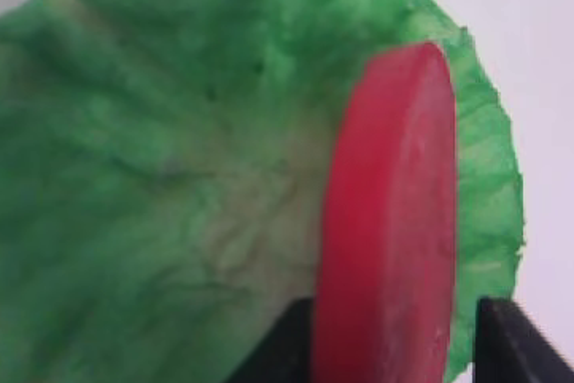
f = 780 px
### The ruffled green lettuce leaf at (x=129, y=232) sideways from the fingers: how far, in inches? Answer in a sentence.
The arm's lateral step to align the jaws with the ruffled green lettuce leaf at (x=129, y=232) is 1.9 in to the left.

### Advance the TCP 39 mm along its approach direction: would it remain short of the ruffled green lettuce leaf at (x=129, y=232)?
Nope.

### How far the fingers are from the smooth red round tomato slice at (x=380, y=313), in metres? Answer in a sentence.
The gap between the jaw tips and the smooth red round tomato slice at (x=380, y=313) is about 0.034 m.

